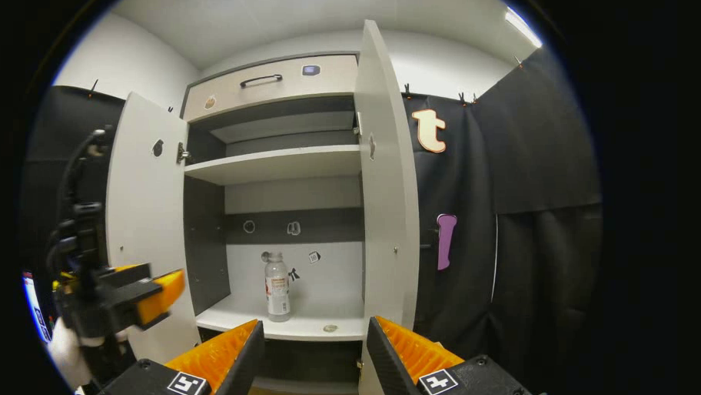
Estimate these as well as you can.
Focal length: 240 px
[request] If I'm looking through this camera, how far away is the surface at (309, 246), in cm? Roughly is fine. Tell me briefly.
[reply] Seen from the camera, the surface at (309, 246) lies at a depth of 71 centimeters.
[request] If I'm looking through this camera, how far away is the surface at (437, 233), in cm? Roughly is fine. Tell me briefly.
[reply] Seen from the camera, the surface at (437, 233) lies at a depth of 101 centimeters.
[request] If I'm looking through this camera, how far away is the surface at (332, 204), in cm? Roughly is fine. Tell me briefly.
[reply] Seen from the camera, the surface at (332, 204) lies at a depth of 74 centimeters.
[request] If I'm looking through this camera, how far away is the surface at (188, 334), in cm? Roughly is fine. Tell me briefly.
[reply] Seen from the camera, the surface at (188, 334) lies at a depth of 38 centimeters.
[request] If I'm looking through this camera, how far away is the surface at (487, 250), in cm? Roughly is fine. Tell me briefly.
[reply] Seen from the camera, the surface at (487, 250) lies at a depth of 102 centimeters.
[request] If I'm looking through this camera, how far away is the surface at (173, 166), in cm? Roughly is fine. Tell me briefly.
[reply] Seen from the camera, the surface at (173, 166) lies at a depth of 45 centimeters.
